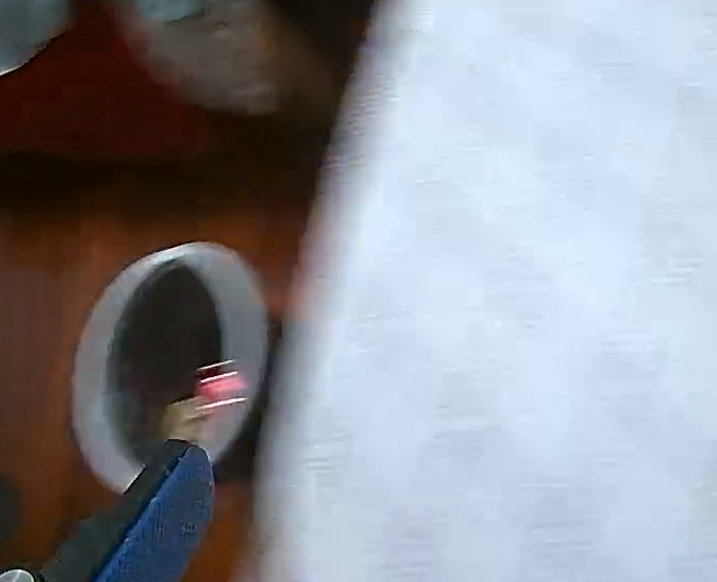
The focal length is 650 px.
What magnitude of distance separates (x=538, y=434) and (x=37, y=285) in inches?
52.08

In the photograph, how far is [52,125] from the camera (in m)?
1.057

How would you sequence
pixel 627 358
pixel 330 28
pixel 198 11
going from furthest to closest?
1. pixel 330 28
2. pixel 198 11
3. pixel 627 358

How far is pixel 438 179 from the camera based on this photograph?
31.5 centimetres

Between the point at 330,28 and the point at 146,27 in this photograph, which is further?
the point at 330,28

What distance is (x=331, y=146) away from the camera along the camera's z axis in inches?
38.23

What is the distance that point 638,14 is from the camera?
28.7 centimetres

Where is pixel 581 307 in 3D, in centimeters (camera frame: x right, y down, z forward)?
(9.1, 0.7, 25.6)

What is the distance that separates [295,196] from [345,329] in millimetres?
688

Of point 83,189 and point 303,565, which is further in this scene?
point 83,189

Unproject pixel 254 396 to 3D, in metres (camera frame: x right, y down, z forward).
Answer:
(-0.092, 0.092, 0.563)

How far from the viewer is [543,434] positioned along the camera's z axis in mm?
247

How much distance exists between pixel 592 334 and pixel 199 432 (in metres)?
0.587

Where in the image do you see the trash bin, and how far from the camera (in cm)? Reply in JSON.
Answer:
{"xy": [175, 358], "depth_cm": 75.8}

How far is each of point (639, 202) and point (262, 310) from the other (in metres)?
0.388

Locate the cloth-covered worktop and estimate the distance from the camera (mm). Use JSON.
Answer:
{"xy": [642, 285], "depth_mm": 245}

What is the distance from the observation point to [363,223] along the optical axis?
330mm

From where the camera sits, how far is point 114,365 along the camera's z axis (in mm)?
693

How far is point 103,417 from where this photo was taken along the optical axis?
2.141ft
